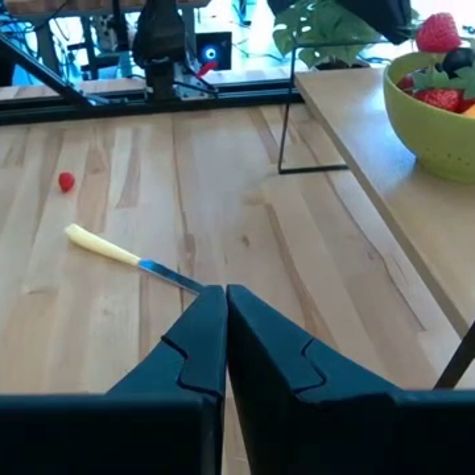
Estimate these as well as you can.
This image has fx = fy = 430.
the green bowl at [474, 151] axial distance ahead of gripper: 8 inches
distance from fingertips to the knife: 17 inches
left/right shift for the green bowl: Right: 7 inches
